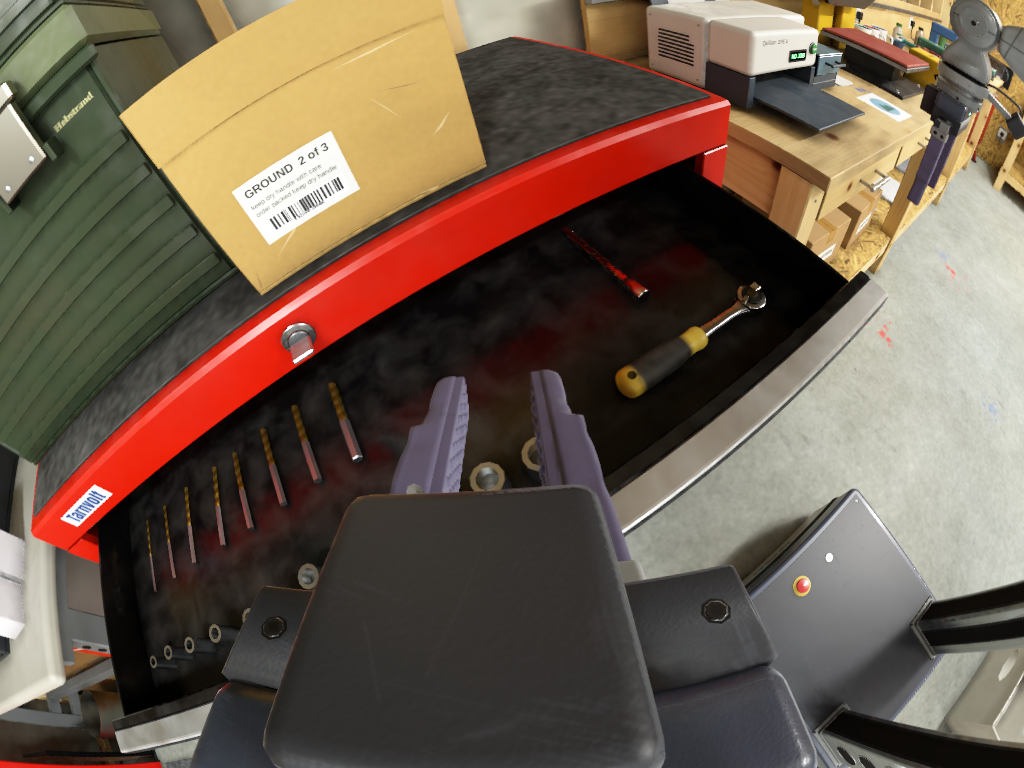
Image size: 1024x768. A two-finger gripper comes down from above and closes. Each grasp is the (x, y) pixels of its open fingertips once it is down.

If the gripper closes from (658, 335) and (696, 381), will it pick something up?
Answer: Yes

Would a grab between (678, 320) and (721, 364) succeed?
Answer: Yes

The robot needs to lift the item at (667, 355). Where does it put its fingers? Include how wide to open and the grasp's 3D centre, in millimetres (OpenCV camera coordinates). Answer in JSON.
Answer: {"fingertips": [[682, 328], [712, 356]], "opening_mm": 43, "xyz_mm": [183, -41, 394]}

